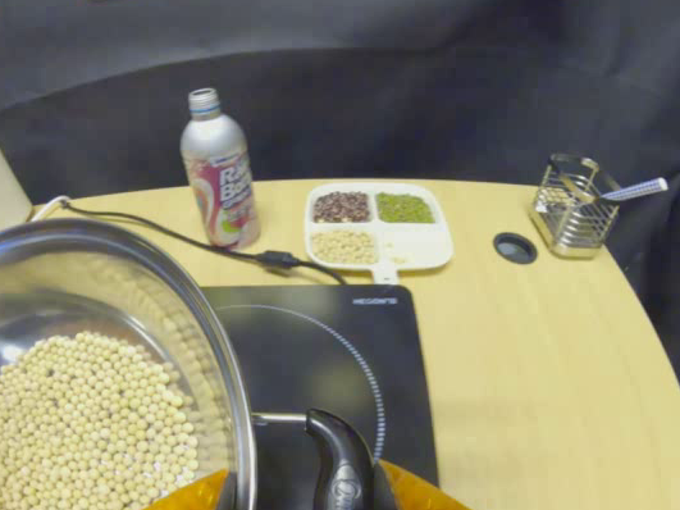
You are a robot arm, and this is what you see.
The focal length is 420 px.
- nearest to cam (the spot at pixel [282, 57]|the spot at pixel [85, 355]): The spot at pixel [85, 355].
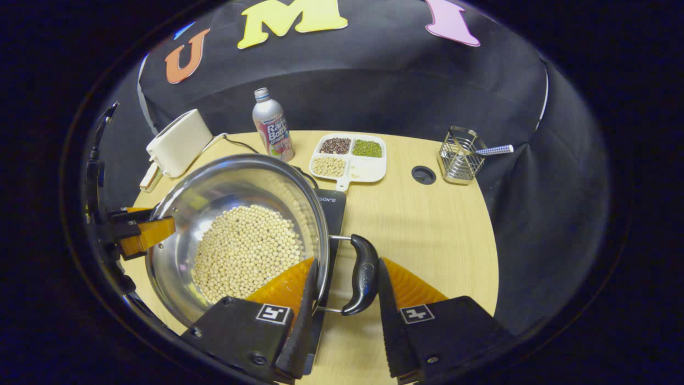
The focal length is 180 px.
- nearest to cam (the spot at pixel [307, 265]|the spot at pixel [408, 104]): The spot at pixel [307, 265].
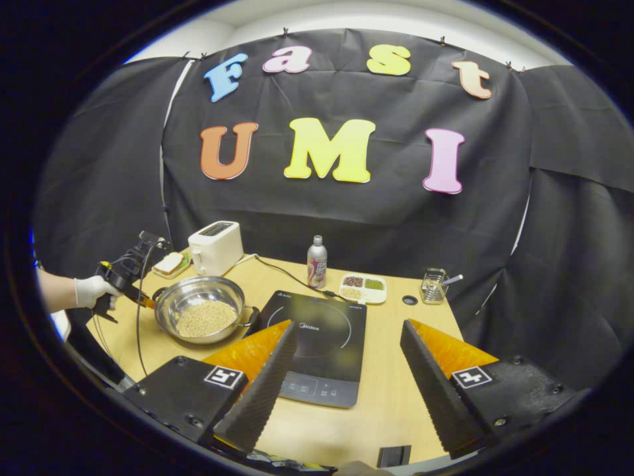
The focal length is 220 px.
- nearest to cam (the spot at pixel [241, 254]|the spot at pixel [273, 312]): The spot at pixel [273, 312].
